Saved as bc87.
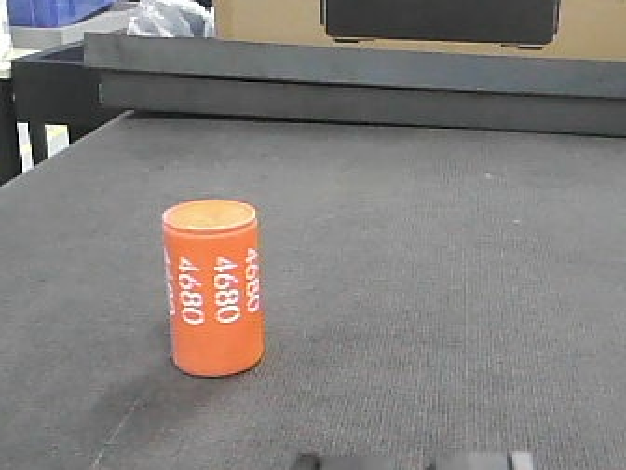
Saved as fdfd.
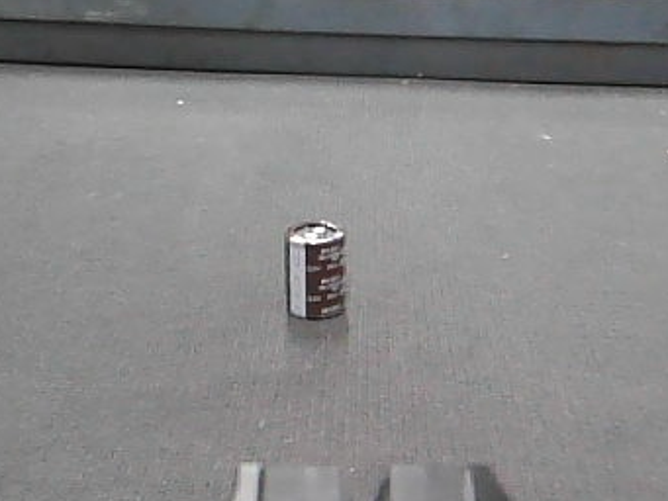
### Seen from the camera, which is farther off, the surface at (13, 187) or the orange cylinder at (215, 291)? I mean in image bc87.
The surface at (13, 187) is deeper.

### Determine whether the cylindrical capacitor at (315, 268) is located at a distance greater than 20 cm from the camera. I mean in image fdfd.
yes

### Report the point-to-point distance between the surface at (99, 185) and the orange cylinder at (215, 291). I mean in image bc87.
Around 35.8 cm.

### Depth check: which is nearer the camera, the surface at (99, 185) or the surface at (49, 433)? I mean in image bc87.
That would be the surface at (49, 433).

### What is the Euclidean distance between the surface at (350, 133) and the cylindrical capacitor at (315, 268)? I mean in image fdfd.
Somewhere around 30.9 cm.

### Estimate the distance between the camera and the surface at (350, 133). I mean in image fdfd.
75.8 cm, roughly.

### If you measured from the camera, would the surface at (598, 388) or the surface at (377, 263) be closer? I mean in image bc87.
The surface at (598, 388).

